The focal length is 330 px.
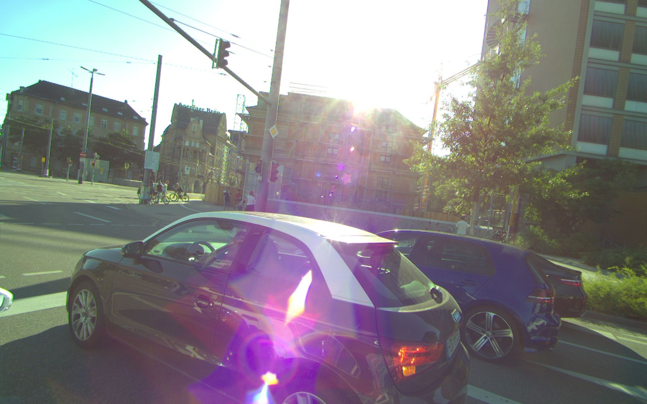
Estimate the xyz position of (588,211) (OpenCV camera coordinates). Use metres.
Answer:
(17.44, 0.03, 21.99)

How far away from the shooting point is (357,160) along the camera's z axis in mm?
37264

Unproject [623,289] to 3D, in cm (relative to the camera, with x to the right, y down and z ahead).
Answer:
(697, 175, 776)

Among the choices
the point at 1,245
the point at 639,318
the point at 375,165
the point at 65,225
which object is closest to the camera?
the point at 1,245

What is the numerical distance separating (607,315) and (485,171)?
4125mm

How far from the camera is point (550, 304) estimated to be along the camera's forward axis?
391cm

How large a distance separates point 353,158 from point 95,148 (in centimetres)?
6243

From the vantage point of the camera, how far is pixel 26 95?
68715mm

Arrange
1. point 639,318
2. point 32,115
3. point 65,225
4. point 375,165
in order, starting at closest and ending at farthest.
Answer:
point 639,318
point 65,225
point 375,165
point 32,115

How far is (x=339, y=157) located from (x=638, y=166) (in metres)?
24.8

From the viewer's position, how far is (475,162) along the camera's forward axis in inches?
382

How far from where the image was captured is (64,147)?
7438 cm

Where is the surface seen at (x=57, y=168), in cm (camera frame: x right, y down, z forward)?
(-5959, -917, 7410)

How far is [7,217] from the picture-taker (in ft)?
34.7

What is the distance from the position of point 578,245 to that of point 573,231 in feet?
11.3

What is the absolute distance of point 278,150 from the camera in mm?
37918

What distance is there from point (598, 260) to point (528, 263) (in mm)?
18288

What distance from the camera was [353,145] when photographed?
37.4 m

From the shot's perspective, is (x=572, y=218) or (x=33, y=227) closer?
(x=33, y=227)

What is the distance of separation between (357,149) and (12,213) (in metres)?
30.4

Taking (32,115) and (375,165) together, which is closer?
(375,165)

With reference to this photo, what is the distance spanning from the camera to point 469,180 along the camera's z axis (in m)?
8.93

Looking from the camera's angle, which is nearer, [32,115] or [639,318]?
[639,318]
